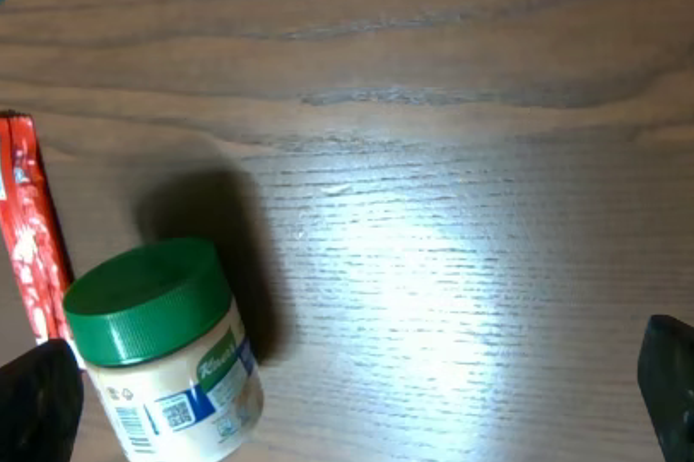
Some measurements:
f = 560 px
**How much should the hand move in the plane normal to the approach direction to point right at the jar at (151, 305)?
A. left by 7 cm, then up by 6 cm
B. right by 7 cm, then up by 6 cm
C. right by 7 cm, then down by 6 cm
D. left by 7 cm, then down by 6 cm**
D

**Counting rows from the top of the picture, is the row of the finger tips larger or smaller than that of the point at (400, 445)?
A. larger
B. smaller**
B

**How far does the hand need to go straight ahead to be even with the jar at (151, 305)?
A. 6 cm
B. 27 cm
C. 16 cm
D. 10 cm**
D

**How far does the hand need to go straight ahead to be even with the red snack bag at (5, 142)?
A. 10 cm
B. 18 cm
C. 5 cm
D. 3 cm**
B

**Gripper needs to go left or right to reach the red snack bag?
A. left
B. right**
A

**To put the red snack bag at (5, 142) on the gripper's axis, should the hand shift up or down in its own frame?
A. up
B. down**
B

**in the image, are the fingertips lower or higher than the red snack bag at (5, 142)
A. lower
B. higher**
A

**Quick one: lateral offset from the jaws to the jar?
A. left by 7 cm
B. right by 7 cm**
A

